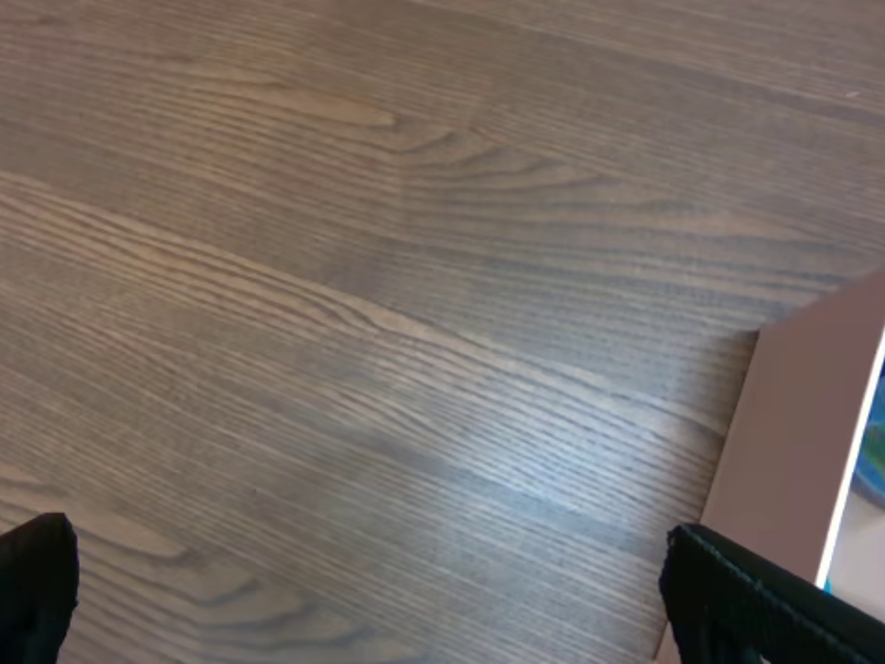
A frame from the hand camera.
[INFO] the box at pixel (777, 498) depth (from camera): 242 millimetres
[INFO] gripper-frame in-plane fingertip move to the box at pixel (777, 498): Right: 164 millimetres, down: 95 millimetres
